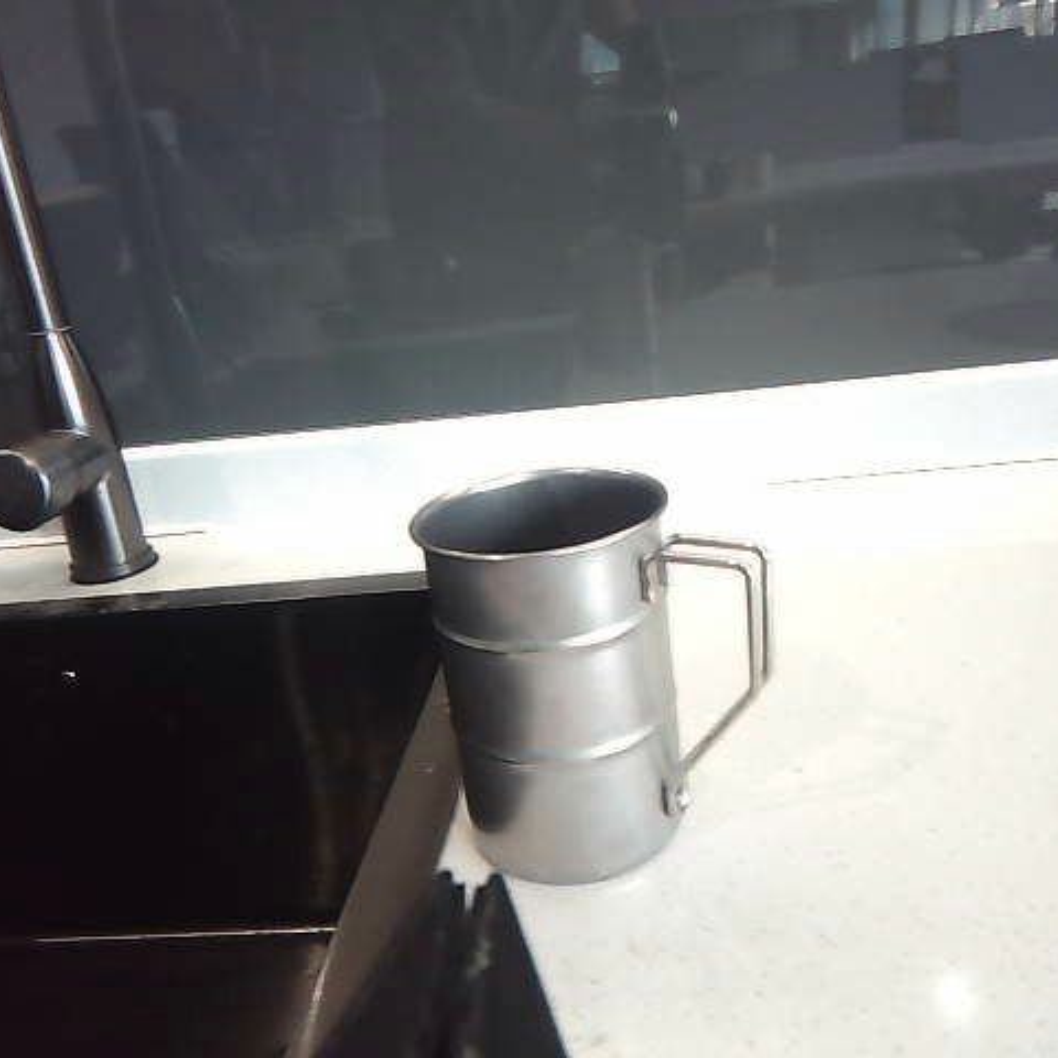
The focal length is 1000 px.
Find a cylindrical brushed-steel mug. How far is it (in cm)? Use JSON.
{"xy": [547, 560], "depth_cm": 25.5}
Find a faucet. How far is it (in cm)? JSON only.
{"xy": [67, 472], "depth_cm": 53.0}
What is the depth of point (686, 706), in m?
0.383
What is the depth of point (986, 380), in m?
0.588
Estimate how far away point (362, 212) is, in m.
0.592
